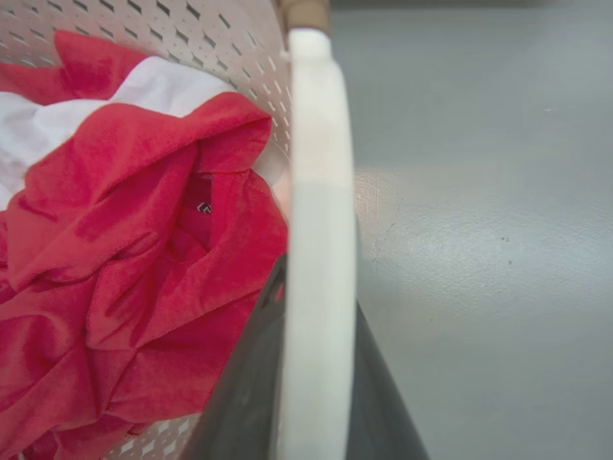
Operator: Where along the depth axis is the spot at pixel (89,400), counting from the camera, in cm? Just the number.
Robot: 13.7
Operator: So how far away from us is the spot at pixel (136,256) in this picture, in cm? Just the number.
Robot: 14.5
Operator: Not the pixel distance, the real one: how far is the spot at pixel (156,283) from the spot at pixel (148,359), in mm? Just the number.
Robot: 36
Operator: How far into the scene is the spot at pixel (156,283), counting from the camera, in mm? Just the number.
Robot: 153
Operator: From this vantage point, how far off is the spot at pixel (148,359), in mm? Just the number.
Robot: 146
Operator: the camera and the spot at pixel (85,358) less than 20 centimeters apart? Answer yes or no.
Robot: yes
